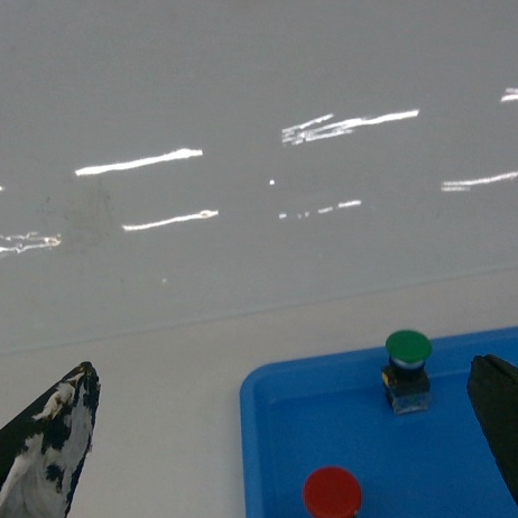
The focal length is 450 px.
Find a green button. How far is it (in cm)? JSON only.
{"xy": [407, 347], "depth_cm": 38.9}
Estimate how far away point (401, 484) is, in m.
0.36
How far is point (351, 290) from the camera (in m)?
0.60
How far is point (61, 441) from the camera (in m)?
0.08
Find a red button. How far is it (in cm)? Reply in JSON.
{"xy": [333, 493], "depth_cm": 29.4}
